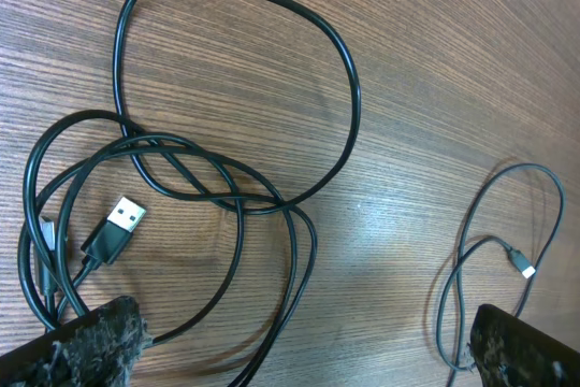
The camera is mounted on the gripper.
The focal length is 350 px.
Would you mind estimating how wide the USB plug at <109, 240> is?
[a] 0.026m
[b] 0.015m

b

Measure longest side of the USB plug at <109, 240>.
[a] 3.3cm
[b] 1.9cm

a

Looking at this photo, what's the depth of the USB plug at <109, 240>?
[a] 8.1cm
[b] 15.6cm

b

